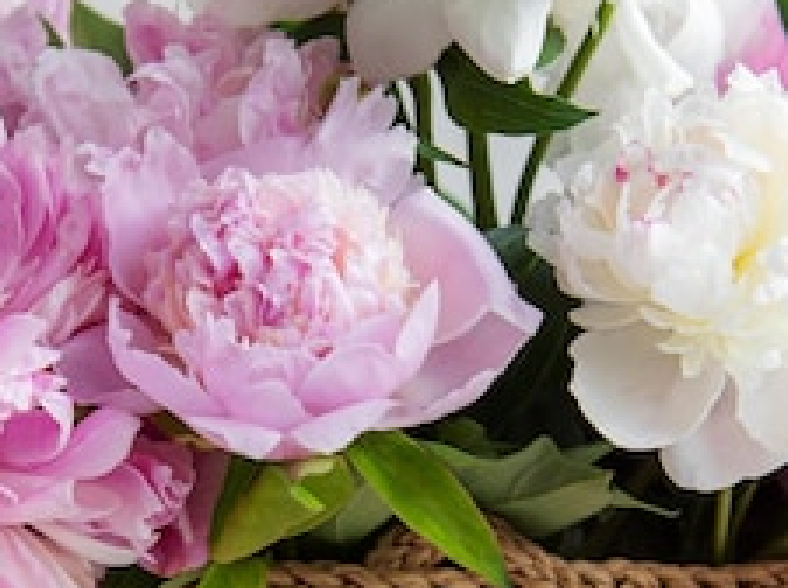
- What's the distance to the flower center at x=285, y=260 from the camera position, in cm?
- That's 79.6 cm.
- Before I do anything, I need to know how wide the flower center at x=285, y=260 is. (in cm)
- The flower center at x=285, y=260: about 5.1 cm.
